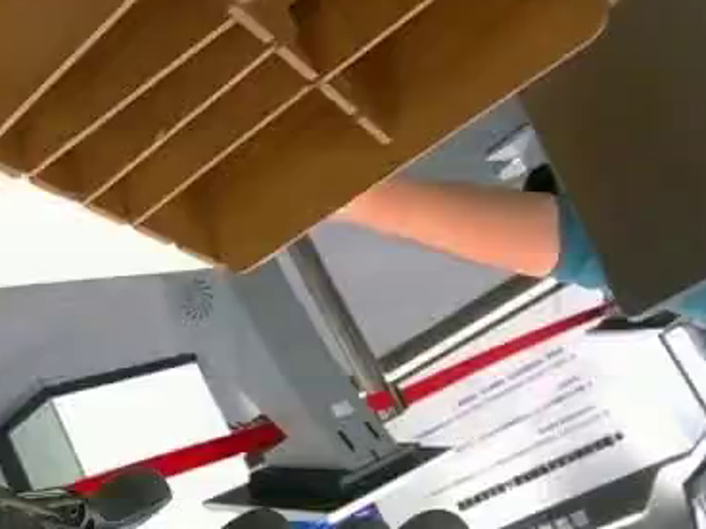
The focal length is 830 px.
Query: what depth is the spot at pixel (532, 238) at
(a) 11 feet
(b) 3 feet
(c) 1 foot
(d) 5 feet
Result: b
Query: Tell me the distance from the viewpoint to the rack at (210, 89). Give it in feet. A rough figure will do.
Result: 1 foot
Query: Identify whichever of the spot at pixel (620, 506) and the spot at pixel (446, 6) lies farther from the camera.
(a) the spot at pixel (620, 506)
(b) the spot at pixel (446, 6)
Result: a
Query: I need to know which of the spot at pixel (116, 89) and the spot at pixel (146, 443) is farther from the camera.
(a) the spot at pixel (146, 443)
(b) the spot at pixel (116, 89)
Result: a
